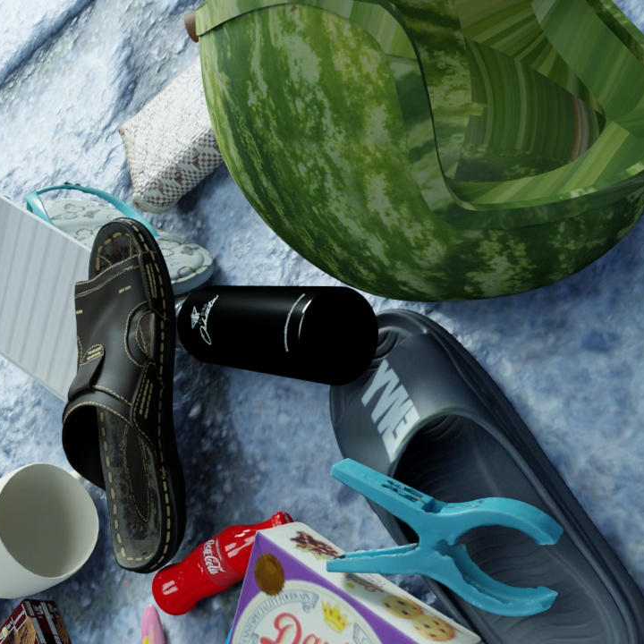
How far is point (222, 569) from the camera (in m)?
0.562
